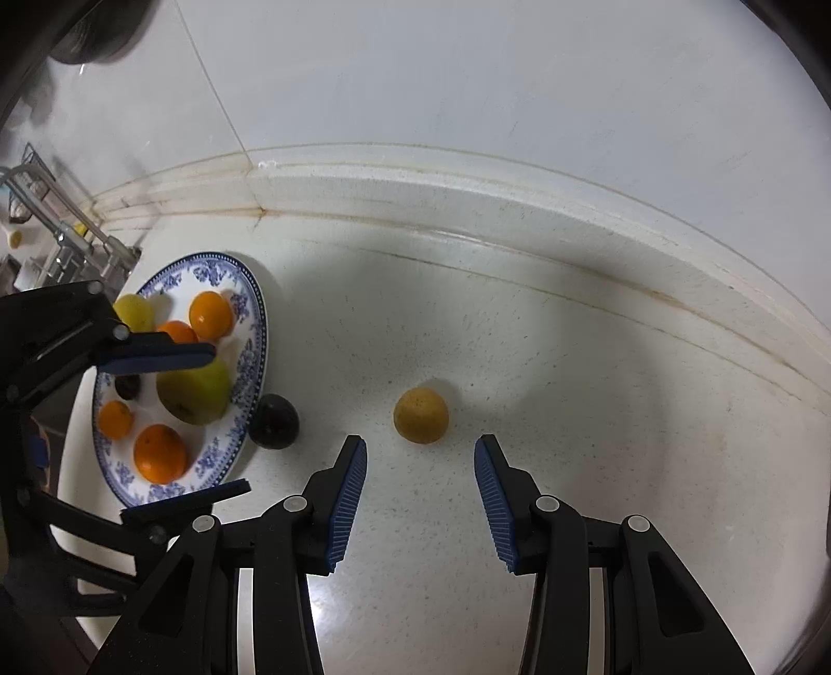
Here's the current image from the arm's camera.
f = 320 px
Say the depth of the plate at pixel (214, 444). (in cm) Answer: 16.5 centimeters.
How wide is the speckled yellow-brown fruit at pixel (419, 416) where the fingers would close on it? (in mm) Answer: 27 millimeters.
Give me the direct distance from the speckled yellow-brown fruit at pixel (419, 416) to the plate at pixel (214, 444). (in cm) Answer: 13.1 centimeters.
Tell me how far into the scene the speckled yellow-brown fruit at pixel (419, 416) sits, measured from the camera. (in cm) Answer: 15.1 centimeters.
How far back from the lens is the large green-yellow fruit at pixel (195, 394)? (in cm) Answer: 14.8 centimeters.
